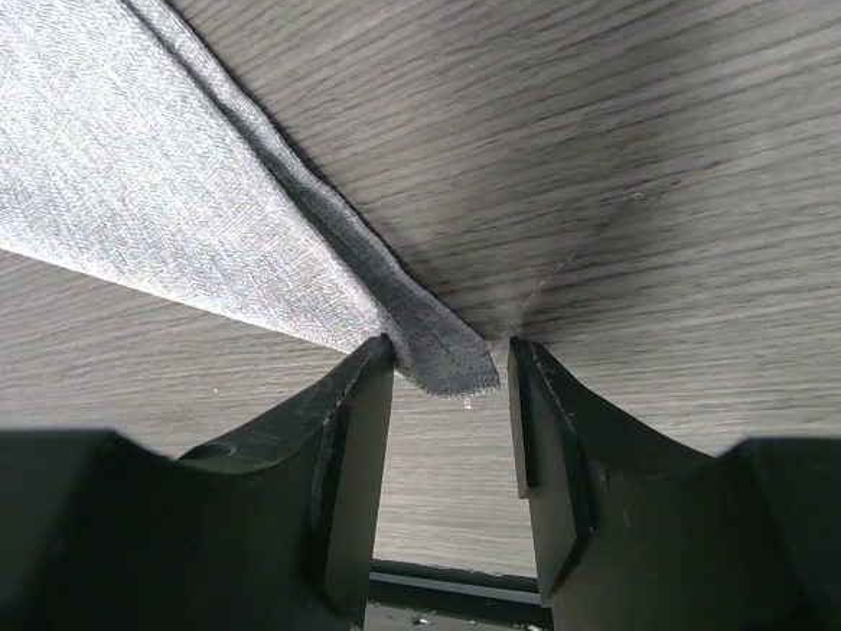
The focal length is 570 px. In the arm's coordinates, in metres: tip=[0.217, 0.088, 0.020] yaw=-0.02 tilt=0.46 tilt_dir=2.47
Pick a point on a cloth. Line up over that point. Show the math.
Cloth: at (149, 179)
Going straight down, the gripper lands at: (459, 341)
Offset right in the image ≈ -0.097 m
Offset up in the image ≈ 0.031 m
Image right, in the arm's axes = (cos(yaw), sin(yaw)) = (cos(-0.02), sin(-0.02)) = (1.000, -0.020)
Image up, in the arm's axes = (-sin(yaw), cos(yaw)) = (0.020, 1.000)
Move = offset right · image right + offset up · image up = -0.097 · (1.000, -0.020) + 0.031 · (0.020, 1.000) = (-0.096, 0.033) m
New position = tip + move = (0.217, 0.088) + (-0.096, 0.033) = (0.121, 0.121) m
Length of the move = √((-0.096)² + 0.033²) = 0.102 m
Already lined up (within 0.02 m)? 0.102 ≥ 0.02, so no
